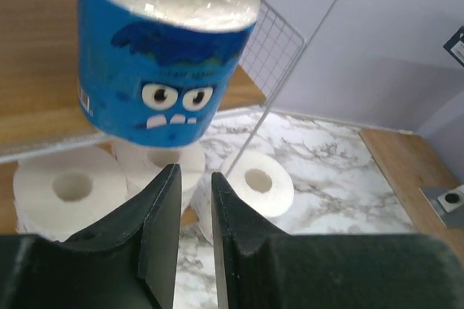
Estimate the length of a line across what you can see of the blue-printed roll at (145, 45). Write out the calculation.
Real span ≈ 10.0 cm
Edges: (79, 45), (245, 45)
Span in the image = 245 - 79 = 166 px
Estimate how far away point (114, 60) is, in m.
0.18
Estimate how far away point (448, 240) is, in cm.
64.1
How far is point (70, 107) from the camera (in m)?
0.23
